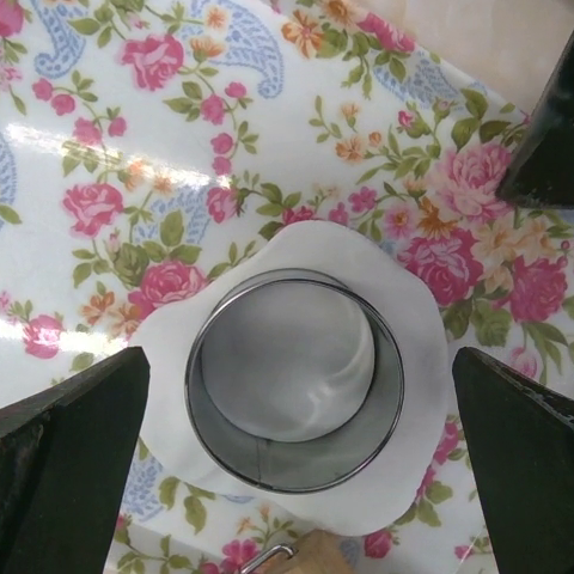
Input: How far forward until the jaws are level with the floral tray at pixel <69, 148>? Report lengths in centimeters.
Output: 6.9cm
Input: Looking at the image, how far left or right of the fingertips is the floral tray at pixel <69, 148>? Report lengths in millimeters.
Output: 79mm to the left
